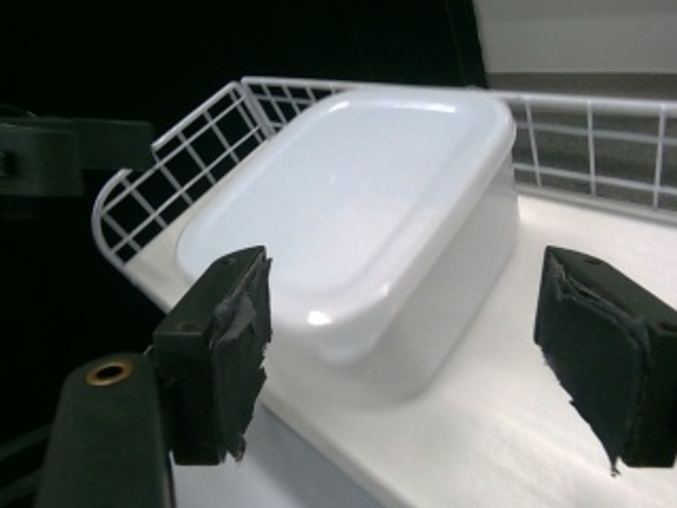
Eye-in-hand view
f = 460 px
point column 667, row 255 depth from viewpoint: 37.8 cm
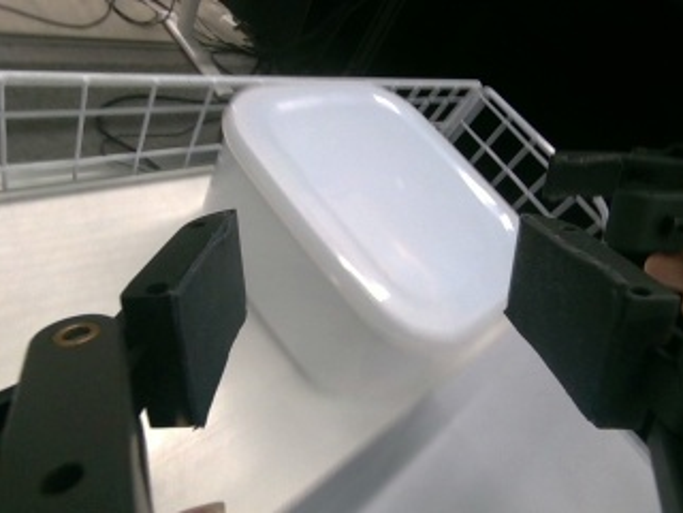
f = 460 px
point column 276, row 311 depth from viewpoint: 41.5 cm
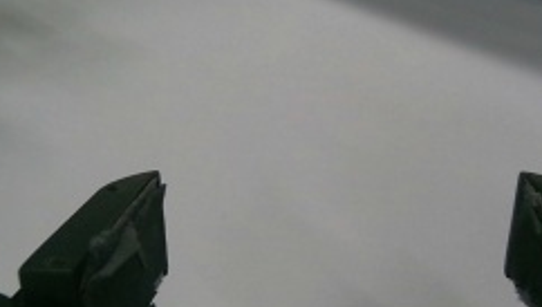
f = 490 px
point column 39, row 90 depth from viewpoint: 27.0 cm
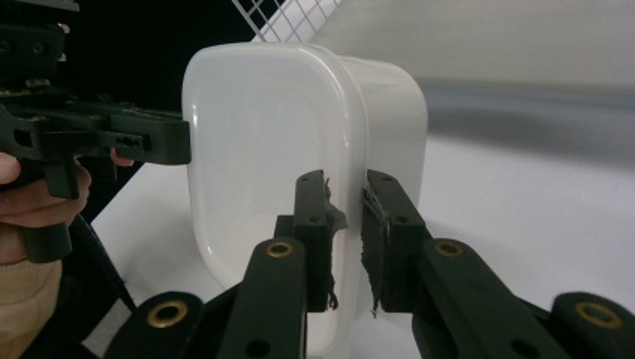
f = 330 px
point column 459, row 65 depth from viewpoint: 25.9 cm
